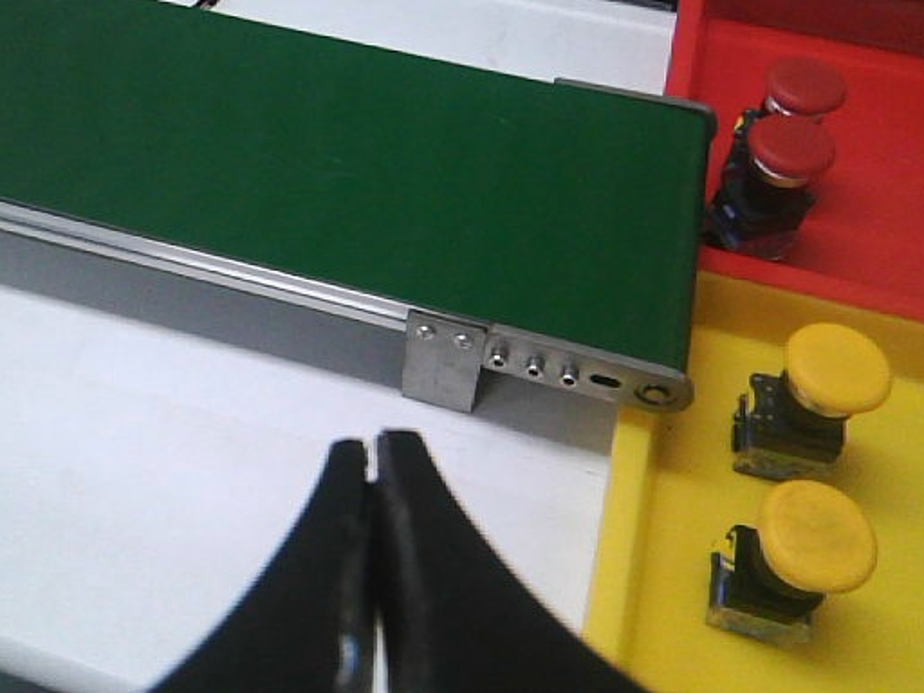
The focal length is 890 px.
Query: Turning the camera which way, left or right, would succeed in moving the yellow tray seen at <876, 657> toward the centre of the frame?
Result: Right
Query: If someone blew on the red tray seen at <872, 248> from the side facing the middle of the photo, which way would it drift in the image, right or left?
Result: Right
